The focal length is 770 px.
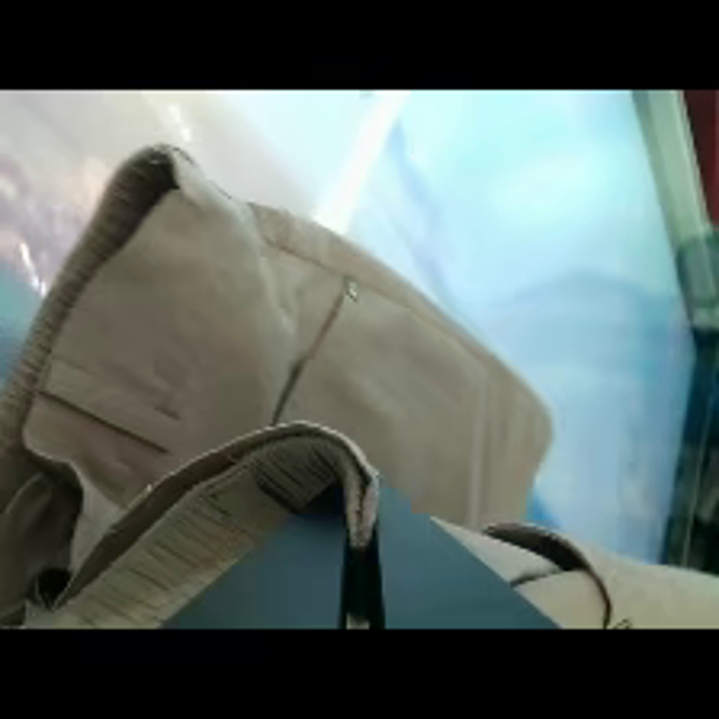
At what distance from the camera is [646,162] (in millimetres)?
736

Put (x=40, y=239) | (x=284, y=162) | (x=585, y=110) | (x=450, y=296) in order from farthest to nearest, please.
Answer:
(x=585, y=110) → (x=450, y=296) → (x=284, y=162) → (x=40, y=239)

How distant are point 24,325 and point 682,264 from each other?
32.87 inches

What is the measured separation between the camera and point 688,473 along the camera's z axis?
934 mm

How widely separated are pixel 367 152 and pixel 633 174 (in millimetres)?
438

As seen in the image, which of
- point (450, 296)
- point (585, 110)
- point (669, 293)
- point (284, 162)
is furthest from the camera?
point (669, 293)

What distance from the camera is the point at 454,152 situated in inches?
16.61

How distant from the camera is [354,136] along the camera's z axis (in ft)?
1.13

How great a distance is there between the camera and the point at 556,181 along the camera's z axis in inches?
21.55

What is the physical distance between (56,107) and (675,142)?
2.413 feet

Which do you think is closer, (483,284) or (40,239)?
(40,239)

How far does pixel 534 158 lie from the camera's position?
51.1 centimetres

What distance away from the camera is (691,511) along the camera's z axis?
0.95m

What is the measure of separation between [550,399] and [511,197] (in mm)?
159

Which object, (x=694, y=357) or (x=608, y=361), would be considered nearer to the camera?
(x=608, y=361)

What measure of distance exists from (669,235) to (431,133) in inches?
20.43

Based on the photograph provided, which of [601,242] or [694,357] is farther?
[694,357]

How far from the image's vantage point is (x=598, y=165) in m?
0.62

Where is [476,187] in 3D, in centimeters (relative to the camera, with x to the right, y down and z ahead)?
(7.9, -10.7, 44.7)

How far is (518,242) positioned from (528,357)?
0.08 meters

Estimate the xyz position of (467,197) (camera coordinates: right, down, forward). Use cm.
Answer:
(7.2, -9.9, 43.6)

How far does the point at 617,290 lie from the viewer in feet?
2.22

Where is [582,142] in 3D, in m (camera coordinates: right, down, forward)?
(0.184, -0.175, 0.585)
